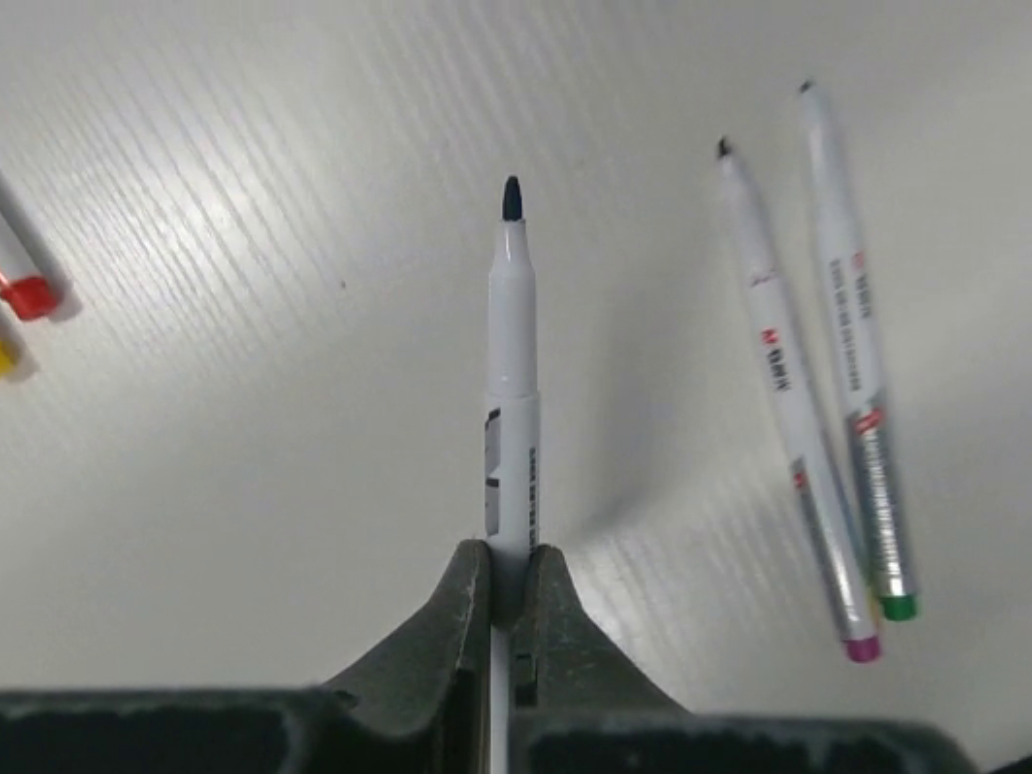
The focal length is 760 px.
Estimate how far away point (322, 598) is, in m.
0.200
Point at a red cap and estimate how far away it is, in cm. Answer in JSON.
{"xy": [33, 299], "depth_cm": 18.0}
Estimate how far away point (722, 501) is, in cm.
19.2
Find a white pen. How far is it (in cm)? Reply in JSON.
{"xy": [778, 350], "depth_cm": 17.9}
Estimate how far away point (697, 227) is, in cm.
17.8
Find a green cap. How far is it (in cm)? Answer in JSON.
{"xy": [899, 610], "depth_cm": 19.0}
